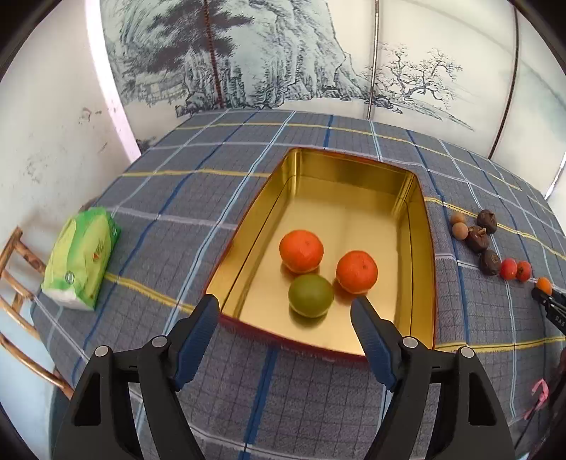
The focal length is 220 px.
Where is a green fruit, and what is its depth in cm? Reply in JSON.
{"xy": [311, 294], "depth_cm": 16.6}
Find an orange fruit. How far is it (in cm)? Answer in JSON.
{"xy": [301, 249], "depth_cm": 19.2}
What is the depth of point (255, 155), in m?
0.364
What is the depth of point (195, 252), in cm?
23.3
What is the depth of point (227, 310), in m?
0.190
